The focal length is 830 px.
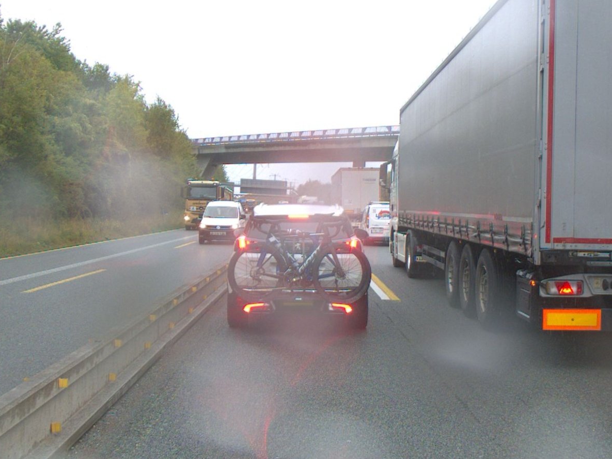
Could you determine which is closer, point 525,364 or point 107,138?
point 525,364

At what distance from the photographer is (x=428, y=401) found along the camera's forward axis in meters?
6.88

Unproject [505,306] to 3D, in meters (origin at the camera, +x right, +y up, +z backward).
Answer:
(1.92, -0.71, -7.98)

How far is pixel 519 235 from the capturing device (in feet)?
26.4

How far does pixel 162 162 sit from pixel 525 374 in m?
67.6

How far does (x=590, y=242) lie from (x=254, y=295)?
3.72 meters

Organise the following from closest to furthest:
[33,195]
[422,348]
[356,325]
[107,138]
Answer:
[422,348]
[356,325]
[33,195]
[107,138]

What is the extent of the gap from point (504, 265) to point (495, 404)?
49.5 inches

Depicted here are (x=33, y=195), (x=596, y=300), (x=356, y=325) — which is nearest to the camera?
(x=356, y=325)

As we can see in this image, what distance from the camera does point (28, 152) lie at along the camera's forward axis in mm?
36901

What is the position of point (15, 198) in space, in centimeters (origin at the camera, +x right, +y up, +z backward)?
(-1299, 134, -3762)

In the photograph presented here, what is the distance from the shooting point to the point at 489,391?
790 centimetres

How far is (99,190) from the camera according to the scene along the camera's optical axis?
4880 cm

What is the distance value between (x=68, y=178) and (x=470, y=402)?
1464 inches

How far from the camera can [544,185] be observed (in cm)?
789

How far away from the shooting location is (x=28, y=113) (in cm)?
3691

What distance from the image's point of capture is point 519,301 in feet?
26.5

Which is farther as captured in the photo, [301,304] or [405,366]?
[301,304]

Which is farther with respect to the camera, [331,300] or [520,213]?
[331,300]

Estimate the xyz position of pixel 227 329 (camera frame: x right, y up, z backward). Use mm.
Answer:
(-1012, -1232, -10805)

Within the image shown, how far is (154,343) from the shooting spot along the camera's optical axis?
8.12m

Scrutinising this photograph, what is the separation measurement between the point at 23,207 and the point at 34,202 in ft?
3.13

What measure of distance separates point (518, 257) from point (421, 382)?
1.50 m
